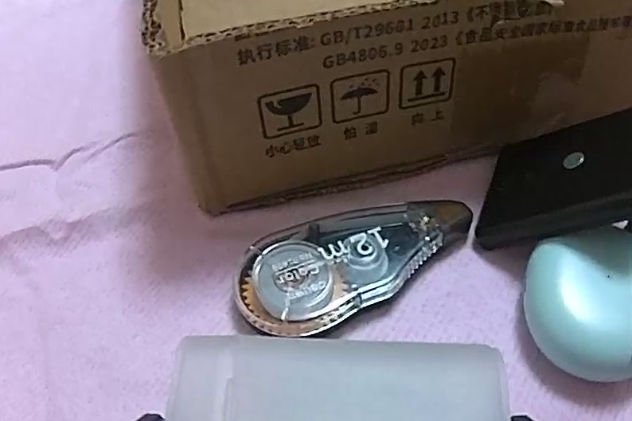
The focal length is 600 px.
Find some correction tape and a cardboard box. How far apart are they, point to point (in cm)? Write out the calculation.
Correction tape: pixel (306, 278), depth ≈ 18.9 cm
Cardboard box: pixel (372, 48), depth ≈ 17.3 cm
Difference across the image ≈ 7.4 cm
Depth difference = 18.9 − 17.3 = 1.6 cm
Straight-line distance = √(difference across the image² + depth difference²) = √(7.4² + 1.6²) = 7.6 cm
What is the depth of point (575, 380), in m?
0.177
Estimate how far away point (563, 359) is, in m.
0.169
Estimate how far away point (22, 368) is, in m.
0.182
